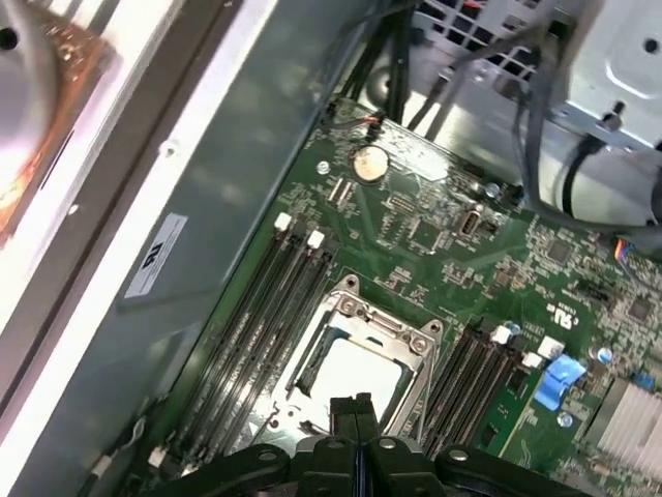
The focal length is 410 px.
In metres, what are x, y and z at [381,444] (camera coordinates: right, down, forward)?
(0.014, 0.052, 0.110)

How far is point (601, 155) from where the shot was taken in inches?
10.02

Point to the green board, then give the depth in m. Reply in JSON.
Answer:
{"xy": [434, 238], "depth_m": 0.241}

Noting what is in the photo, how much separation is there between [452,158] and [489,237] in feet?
0.17

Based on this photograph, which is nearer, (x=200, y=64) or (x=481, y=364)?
(x=200, y=64)

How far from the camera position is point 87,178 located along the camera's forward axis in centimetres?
9.1

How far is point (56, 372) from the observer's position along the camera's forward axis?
3.62 inches

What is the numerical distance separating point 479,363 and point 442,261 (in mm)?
62

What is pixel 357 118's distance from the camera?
0.24 metres

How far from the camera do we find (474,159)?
256 mm

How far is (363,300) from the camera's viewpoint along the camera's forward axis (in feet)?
0.78

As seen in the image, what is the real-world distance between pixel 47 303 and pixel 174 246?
2.10 inches

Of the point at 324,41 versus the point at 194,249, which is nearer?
the point at 194,249

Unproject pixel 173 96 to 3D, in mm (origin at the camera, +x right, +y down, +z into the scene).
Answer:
(-35, -35, 92)

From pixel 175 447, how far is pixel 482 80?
28.6 cm

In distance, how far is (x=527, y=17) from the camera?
201 mm

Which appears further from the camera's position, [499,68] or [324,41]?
[499,68]

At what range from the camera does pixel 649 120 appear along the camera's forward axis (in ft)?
0.53
